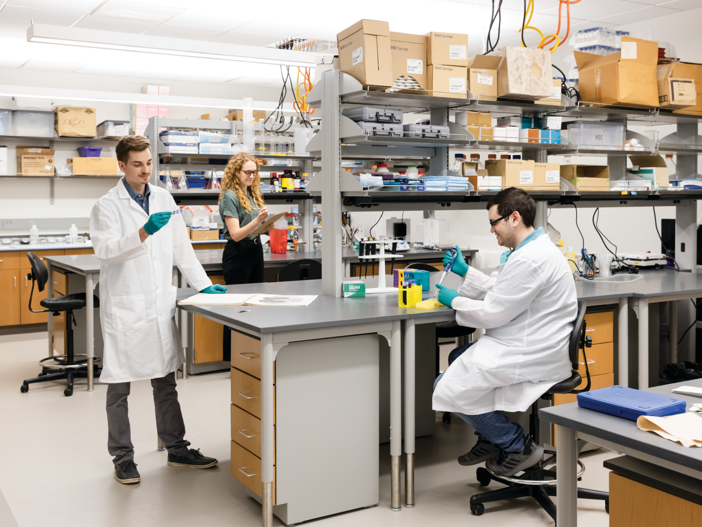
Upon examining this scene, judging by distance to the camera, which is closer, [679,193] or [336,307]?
[336,307]

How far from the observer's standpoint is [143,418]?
3.81 metres

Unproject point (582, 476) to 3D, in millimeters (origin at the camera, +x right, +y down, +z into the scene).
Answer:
(1049, 967, 2980)

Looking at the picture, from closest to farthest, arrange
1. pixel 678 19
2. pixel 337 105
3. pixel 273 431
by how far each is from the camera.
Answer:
pixel 273 431
pixel 337 105
pixel 678 19

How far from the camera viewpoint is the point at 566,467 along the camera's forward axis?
1672 millimetres

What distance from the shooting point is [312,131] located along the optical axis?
5810 mm

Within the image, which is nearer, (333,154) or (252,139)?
(333,154)

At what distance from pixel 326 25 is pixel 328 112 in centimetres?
274

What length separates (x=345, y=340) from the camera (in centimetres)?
261

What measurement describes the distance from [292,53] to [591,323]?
2683 mm

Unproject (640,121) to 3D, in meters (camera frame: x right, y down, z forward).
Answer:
(1.96, -0.96, 4.47)

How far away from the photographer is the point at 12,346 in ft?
19.2

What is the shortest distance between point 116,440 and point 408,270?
152cm

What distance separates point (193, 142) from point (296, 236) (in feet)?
4.56

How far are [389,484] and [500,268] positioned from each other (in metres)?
1.10

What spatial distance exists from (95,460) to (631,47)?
371 centimetres

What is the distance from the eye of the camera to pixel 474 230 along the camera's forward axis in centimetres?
711

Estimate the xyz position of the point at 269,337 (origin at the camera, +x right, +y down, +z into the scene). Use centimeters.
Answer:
(-30, 27, 237)

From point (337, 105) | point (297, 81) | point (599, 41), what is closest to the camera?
point (337, 105)

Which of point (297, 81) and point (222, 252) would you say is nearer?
point (222, 252)

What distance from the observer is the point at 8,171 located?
6858 mm

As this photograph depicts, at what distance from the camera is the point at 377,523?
2562 millimetres

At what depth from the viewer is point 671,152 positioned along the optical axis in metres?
4.36
